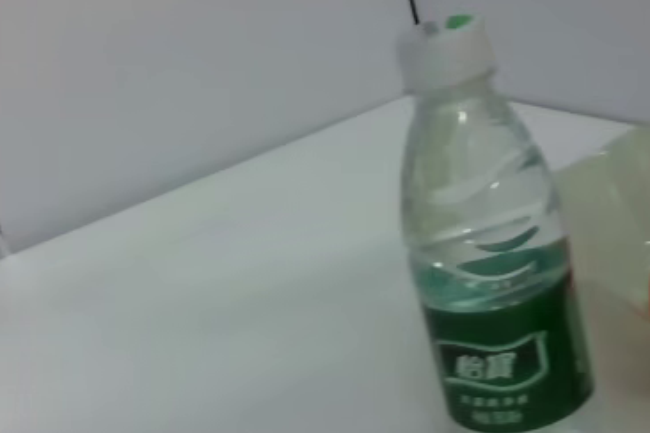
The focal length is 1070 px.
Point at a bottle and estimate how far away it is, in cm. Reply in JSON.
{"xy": [482, 226], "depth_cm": 37.7}
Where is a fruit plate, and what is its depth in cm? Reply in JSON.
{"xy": [629, 194], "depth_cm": 56.6}
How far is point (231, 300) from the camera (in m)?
0.669
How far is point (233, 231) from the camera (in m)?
0.782
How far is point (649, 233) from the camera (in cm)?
56.2
